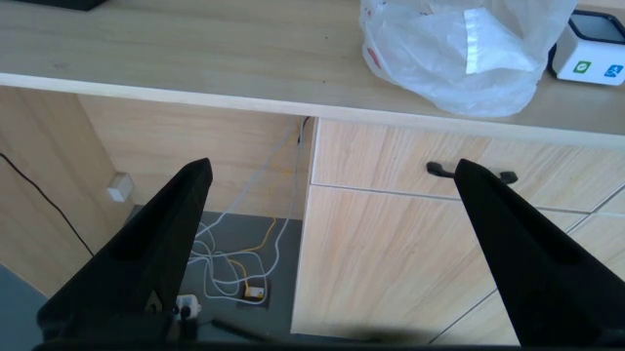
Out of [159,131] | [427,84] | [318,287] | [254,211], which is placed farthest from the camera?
[254,211]

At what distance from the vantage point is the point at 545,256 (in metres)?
0.082

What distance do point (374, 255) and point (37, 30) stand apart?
0.642m

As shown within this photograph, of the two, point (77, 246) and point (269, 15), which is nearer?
point (269, 15)

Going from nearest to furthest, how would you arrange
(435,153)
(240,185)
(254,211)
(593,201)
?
1. (435,153)
2. (593,201)
3. (240,185)
4. (254,211)

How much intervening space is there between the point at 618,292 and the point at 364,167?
1.236ft

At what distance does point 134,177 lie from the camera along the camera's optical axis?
46.62 inches

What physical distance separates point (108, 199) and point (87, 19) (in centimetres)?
83.7

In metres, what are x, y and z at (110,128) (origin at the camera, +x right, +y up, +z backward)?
(-0.634, 0.164, -1.009)

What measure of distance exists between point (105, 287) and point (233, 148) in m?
1.001

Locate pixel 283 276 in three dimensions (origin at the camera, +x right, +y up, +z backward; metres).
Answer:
(-0.098, -0.351, -1.160)

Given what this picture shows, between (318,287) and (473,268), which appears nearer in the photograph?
(473,268)

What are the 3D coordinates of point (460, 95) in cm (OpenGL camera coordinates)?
(15.6, 8.8, -33.1)

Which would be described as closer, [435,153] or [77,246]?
[435,153]

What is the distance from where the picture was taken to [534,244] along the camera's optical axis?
8.6cm

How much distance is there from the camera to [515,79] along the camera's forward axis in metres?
0.331

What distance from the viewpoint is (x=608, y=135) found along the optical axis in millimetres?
382

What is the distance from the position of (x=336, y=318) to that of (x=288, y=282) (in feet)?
1.013

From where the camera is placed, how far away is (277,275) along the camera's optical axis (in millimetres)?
1162

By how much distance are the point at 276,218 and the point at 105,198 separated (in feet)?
2.039

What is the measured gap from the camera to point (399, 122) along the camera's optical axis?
0.384 metres

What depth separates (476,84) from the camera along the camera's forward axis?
323 millimetres

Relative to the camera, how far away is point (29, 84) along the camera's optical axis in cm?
37.3
